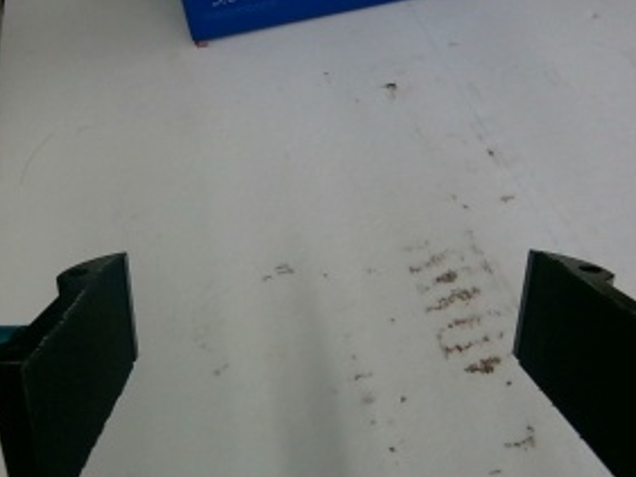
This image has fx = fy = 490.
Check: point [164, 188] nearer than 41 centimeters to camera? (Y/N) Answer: Y
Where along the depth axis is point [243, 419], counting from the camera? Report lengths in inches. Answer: 8.5 inches, roughly.
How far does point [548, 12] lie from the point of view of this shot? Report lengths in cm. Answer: Estimated at 35.9 centimeters.
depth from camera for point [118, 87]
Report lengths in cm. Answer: The camera is 32.4 centimeters from point [118, 87].
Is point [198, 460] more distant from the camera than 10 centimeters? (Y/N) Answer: Y
